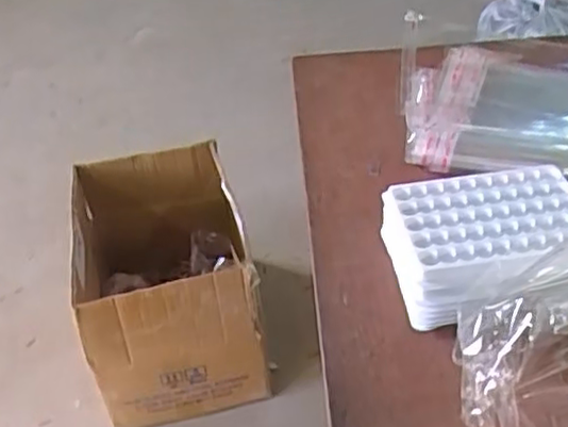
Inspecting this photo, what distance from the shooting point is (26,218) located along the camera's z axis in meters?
1.656

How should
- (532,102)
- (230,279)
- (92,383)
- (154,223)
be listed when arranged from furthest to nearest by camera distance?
(154,223), (92,383), (230,279), (532,102)

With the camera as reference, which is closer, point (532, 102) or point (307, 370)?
point (532, 102)

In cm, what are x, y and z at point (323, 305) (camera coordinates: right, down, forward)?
(2.6, 6.0, 46.4)

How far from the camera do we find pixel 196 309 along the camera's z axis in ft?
3.497

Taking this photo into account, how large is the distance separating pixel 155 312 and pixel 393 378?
70.6cm

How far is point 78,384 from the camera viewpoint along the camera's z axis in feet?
4.283

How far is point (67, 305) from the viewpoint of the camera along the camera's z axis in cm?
143.1

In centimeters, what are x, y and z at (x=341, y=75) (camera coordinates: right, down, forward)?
(5.6, -13.4, 67.5)

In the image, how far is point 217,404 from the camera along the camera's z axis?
1.211 meters

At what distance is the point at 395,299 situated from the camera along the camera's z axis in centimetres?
44.7

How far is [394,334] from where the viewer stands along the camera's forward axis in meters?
0.434

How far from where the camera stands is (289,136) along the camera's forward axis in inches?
62.50

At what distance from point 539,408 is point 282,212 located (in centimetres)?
127.0

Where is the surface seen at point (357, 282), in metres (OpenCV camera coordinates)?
(0.049, 0.046, 0.466)

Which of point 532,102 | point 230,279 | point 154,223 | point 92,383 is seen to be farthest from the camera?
point 154,223

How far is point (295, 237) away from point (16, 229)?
634 mm

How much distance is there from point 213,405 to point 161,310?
236 millimetres

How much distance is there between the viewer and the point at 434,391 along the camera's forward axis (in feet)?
1.318

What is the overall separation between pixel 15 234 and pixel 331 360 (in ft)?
4.460

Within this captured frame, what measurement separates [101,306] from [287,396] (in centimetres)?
38.6

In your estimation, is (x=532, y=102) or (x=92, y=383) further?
(x=92, y=383)

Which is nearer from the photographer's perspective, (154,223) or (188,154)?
(188,154)
